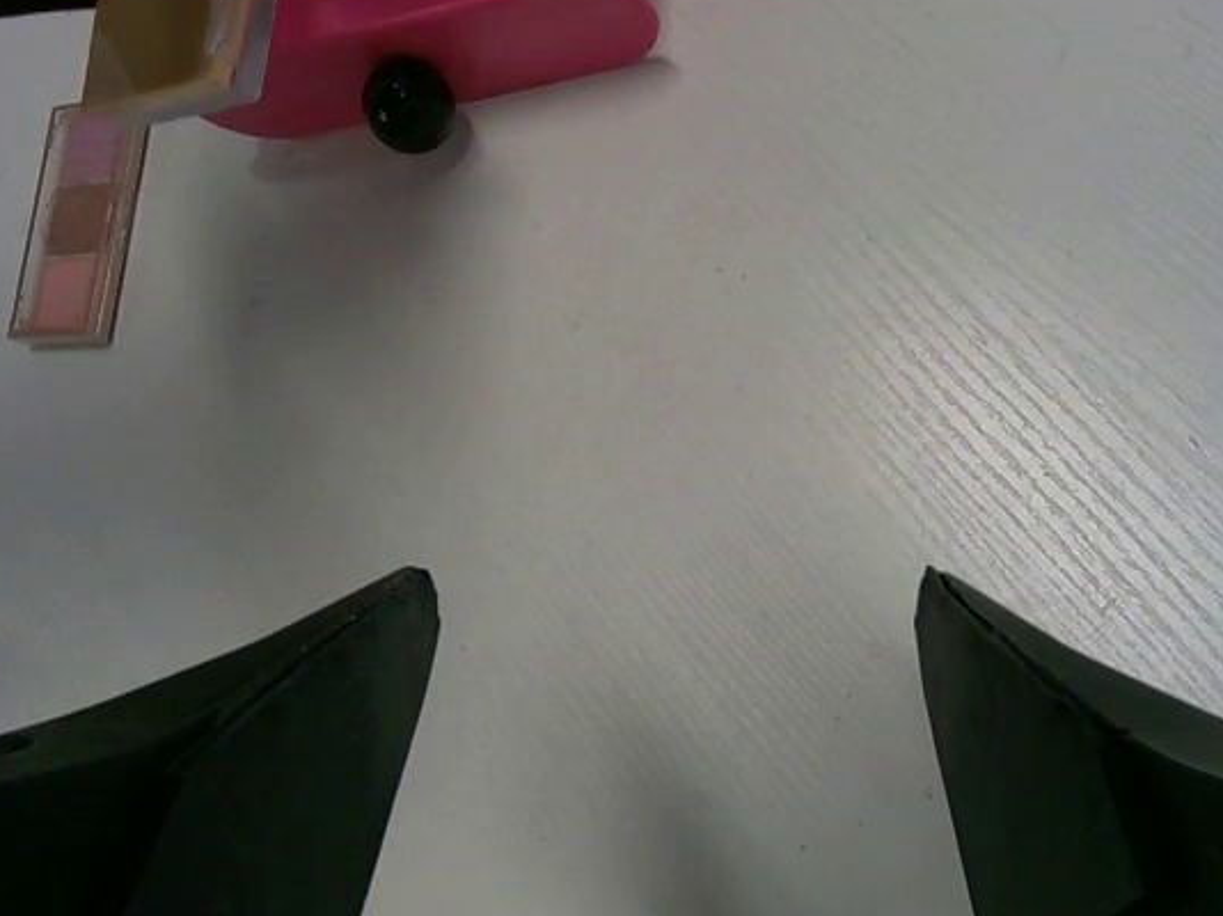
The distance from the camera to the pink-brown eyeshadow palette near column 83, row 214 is 37.0 centimeters.
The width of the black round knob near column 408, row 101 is 2.8 centimeters.
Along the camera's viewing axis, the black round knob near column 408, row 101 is 29.1 centimeters out.
